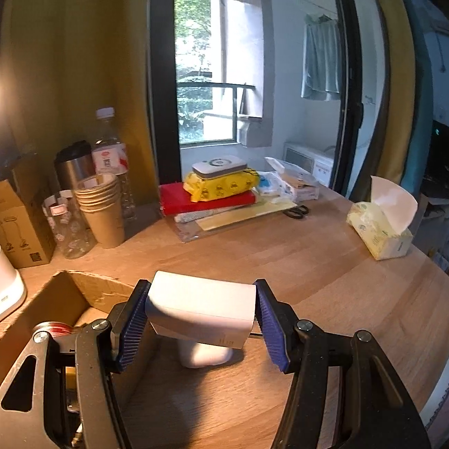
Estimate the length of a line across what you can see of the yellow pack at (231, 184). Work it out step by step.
Actual span ≈ 14.4 cm
Edges: (183, 187), (258, 183)
Span in the image = sqrt((258 - 183)^2 + (187 - 183)^2) = 75 px
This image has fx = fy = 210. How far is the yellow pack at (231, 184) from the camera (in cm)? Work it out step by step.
Depth = focal length * actual span / span in the image = 210 * 14.4 / 75 = 40.3 cm
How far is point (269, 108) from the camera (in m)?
1.88
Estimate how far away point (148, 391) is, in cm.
15.3
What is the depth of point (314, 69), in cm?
117.6
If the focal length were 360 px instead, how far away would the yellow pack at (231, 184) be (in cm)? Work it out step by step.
Depth = focal length * actual span / span in the image = 360 * 14.4 / 75 = 69.1 cm
